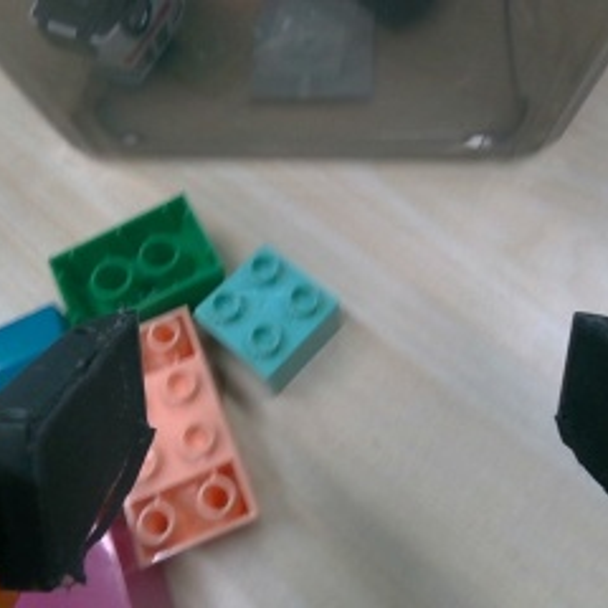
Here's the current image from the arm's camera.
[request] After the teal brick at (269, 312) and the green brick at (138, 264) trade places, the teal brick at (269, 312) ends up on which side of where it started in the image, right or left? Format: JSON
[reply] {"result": "left"}
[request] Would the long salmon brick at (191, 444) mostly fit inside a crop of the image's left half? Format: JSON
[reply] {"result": "yes"}
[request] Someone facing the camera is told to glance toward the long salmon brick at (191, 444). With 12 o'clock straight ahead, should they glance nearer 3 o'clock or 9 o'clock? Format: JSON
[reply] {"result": "3 o'clock"}
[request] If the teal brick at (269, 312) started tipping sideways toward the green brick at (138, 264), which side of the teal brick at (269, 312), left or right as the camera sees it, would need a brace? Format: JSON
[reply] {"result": "left"}
